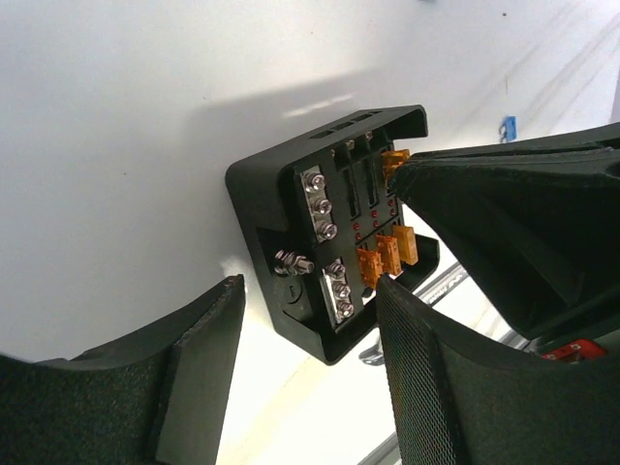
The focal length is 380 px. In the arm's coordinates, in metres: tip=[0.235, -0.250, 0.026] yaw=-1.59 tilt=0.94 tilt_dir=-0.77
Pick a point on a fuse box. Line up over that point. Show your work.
Fuse box: at (310, 232)
Where the gripper would land: (294, 279)
Offset right in the image ≈ 0.002 m
Offset up in the image ≈ 0.020 m
Image right, in the arm's axes = (cos(yaw), sin(yaw)) = (cos(-1.59), sin(-1.59)) = (-0.019, -1.000)
Image up, in the arm's axes = (-sin(yaw), cos(yaw)) = (1.000, -0.019)
Move = offset right × image right + offset up × image up = 0.002 × (-0.019, -1.000) + 0.020 × (1.000, -0.019) = (0.020, -0.002) m
New position = tip + move = (0.235, -0.250) + (0.020, -0.002) = (0.255, -0.252) m
Distance to move = √(0.020² + (-0.002)²) = 0.02010 m
Lined up already (within 0.02 m)? 0.02010 ≥ 0.02, so no
